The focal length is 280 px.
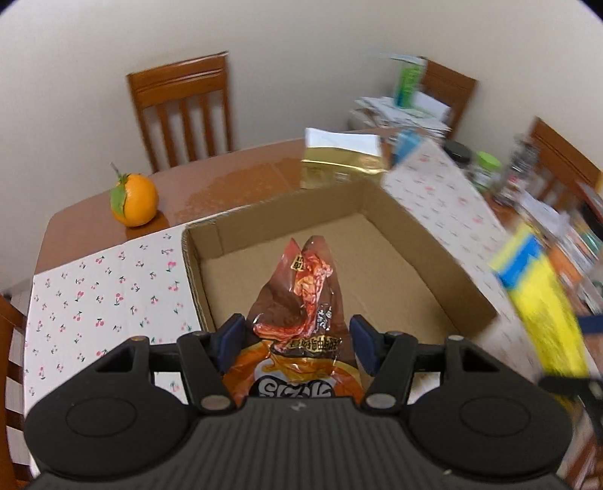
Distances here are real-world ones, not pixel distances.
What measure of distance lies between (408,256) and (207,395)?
0.319 meters

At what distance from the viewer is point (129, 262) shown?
0.340 meters

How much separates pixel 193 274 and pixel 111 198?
0.221 m

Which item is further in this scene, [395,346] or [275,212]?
[275,212]

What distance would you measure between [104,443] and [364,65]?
1470 mm

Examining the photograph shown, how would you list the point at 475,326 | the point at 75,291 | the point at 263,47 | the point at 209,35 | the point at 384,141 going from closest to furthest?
1. the point at 475,326
2. the point at 75,291
3. the point at 384,141
4. the point at 209,35
5. the point at 263,47

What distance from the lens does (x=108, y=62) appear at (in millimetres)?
657

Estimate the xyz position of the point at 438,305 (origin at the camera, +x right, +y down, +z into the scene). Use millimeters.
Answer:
(165, 61, 299)

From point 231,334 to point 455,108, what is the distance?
143.0cm

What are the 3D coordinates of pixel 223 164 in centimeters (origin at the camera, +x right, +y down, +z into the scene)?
(-14.4, -17.0, 50.7)

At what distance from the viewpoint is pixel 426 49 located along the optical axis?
109.8 cm

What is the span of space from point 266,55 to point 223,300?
3.468 feet

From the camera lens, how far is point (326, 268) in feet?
0.497

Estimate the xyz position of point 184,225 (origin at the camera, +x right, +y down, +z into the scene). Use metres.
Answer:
(-0.169, -0.040, 0.392)

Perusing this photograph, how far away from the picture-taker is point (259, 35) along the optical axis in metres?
0.849

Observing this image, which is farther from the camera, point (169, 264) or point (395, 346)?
point (169, 264)

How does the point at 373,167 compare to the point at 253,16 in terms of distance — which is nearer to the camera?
the point at 373,167

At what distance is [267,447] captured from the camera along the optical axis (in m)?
0.045

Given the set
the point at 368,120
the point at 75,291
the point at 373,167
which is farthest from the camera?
the point at 368,120

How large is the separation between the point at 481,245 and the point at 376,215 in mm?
196

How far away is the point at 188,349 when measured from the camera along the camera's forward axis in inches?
3.34

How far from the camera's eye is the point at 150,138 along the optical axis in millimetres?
898

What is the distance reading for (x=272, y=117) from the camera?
115.4 cm
